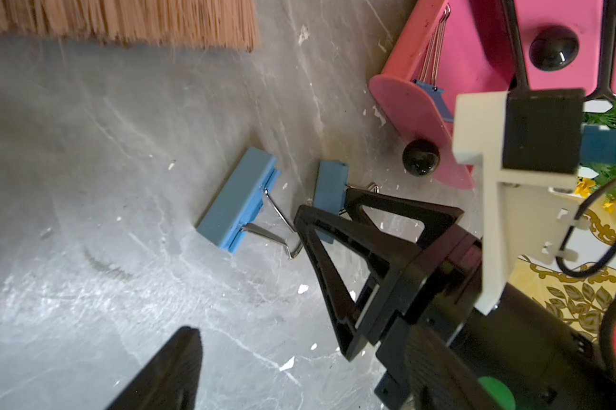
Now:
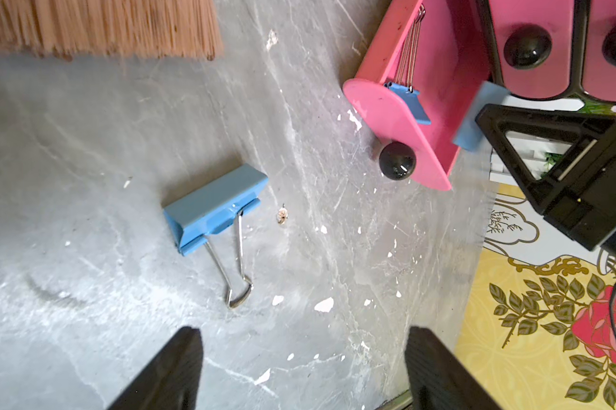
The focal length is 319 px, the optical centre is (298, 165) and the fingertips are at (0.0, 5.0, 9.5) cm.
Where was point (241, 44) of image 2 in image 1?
[276, 38]
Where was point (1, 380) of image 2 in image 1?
[58, 342]
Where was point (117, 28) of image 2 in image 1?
[169, 19]
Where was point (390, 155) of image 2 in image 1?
[412, 152]
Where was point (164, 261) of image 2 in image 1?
[201, 242]
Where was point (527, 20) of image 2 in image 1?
[554, 21]
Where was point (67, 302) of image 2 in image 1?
[116, 274]
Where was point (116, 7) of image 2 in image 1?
[169, 0]
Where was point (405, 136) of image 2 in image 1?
[429, 132]
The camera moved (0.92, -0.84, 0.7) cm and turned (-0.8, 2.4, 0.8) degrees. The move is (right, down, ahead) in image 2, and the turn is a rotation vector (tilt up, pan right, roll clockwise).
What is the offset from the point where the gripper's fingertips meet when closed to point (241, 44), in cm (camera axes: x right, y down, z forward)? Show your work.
Match in image 1: (276, 38)
Lens distortion: small
With the camera's turn undone = (276, 38) rotated by (0.8, -2.4, -0.8) degrees = (261, 33)
Parallax in x = 261 - 241 = 20 px
Pixels from centre = 261 - 298 = -37 px
Depth = (focal length * move right - pixels from centre * move ahead) / parallax = (319 * 0.92 - (-37) * 0.7) / 20 = (293.48 - (-25.9)) / 20 = 319.38 / 20 = 16.0 cm
Right of the camera: about -2.9 cm
Down from the camera: about -5.7 cm
Offset = (right, down, depth) - fingertips = (-2.9, -5.7, 16.0) - (0.0, 5.0, 9.5) = (-2.9, -10.7, 6.5) cm
Between the fingers? no
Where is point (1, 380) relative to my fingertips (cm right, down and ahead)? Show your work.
Match in image 1: (58, 342)
Lens distortion: small
With the camera's turn undone = (58, 342) rotated by (0.8, -2.4, -0.8) degrees = (41, 345)
Parallax in x = 41 - 1 = 40 px
Pixels from centre = 41 - 298 = -257 px
Depth = (focal length * move right - pixels from centre * move ahead) / parallax = (319 * 0.92 - (-257) * 0.7) / 40 = (293.48 - (-179.9)) / 40 = 473.38 / 40 = 11.8 cm
Right of the camera: about -11.1 cm
Down from the camera: about 7.5 cm
Offset = (right, down, depth) - fingertips = (-11.1, 7.5, 11.8) - (0.0, 5.0, 9.5) = (-11.1, 2.5, 2.3) cm
Between the fingers? no
